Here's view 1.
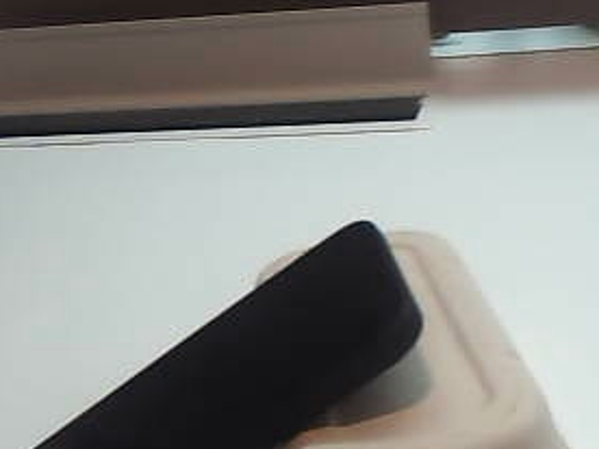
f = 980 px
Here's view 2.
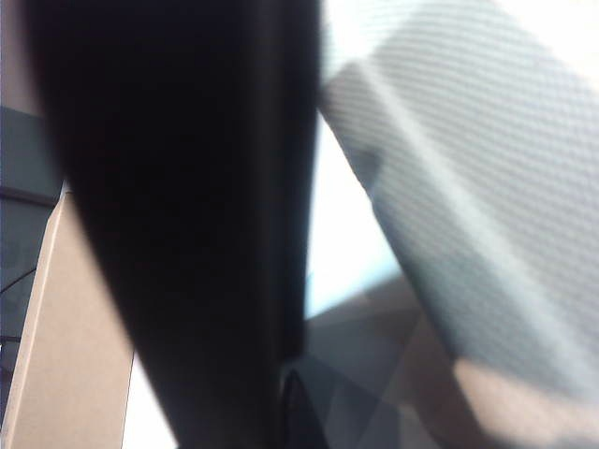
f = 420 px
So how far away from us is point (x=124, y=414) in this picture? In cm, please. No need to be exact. About 29 centimeters
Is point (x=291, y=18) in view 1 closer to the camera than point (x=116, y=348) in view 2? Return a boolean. False
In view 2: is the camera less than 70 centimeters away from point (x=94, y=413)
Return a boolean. True
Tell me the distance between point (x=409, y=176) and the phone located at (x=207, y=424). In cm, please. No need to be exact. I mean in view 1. About 31 centimeters
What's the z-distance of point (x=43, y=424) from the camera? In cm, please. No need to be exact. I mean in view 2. About 28 centimeters
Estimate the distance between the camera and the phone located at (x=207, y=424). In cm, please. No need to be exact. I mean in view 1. About 31 centimeters
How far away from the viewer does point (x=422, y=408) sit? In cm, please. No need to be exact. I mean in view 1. About 29 centimeters
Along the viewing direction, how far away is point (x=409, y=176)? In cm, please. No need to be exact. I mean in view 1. About 60 centimeters
